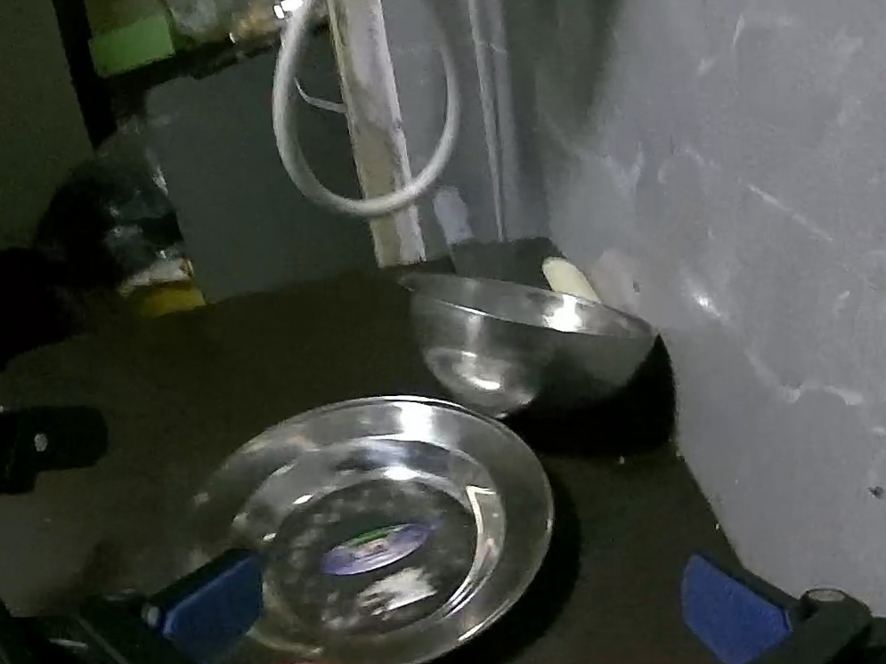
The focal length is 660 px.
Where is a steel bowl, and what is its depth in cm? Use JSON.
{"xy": [506, 346], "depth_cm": 28.0}
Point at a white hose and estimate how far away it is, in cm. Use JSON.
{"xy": [288, 65], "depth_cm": 50.4}
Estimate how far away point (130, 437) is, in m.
0.37
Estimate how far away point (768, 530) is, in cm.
22.6
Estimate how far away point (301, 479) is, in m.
0.30
